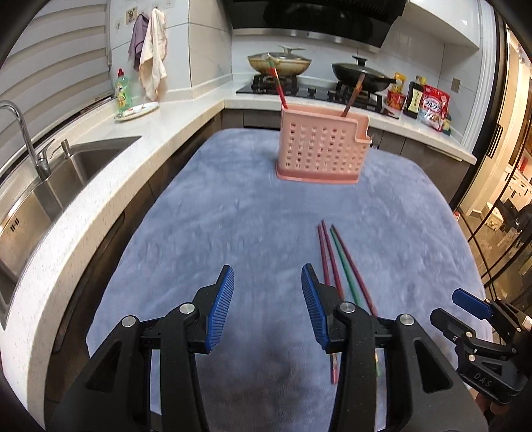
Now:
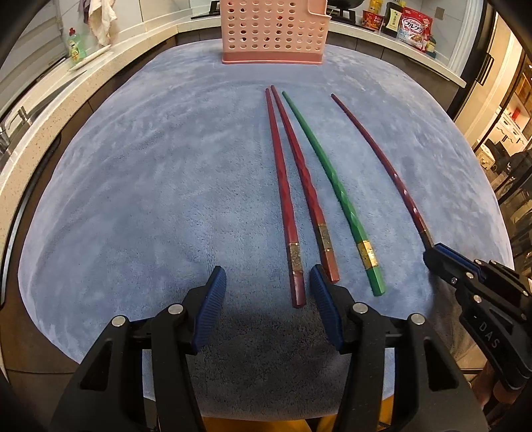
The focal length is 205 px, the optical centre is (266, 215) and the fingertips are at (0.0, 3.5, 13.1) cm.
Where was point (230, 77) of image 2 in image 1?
[288, 203]
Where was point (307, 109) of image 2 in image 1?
[347, 248]
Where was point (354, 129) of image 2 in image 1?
[377, 266]
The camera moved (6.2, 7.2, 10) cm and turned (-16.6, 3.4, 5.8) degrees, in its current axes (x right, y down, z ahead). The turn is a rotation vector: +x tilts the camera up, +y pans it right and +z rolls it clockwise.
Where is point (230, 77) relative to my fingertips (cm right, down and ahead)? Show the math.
Match in image 1: (288, 203)
Lens distortion: too large to triangulate
Depth: about 24.4 cm
Right of the camera: about -5.3 cm
Down from the camera: about -20.0 cm
Offset = (right, down, depth) - fingertips = (-5.3, -20.0, 24.4) - (0.0, 3.5, 13.1) = (-5.3, -23.5, 11.3) cm
Between the fingers? no
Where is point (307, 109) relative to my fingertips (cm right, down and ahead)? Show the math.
Match in image 1: (347, 248)
Lens distortion: too large to triangulate
Depth: about 20.8 cm
Right of the camera: about 4.6 cm
Down from the camera: about -12.1 cm
Offset = (right, down, depth) - fingertips = (4.6, -12.1, 20.8) - (0.0, 3.5, 13.1) = (4.6, -15.6, 7.7) cm
Between the fingers? no
